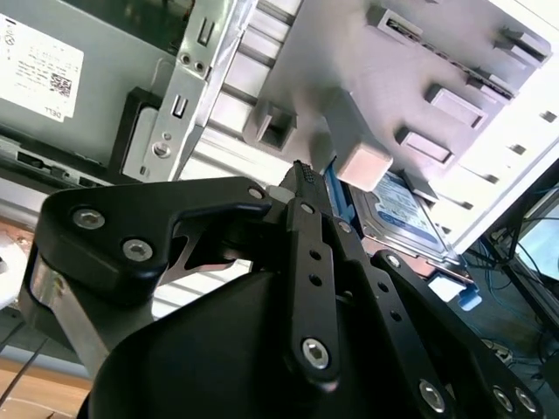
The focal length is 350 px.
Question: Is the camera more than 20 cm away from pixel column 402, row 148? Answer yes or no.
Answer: yes

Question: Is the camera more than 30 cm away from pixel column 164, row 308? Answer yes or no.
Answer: yes

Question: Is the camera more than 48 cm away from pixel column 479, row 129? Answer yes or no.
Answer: no

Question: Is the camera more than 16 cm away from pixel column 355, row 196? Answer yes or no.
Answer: yes

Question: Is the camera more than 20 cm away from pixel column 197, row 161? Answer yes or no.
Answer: yes

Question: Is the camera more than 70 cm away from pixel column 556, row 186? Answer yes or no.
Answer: yes

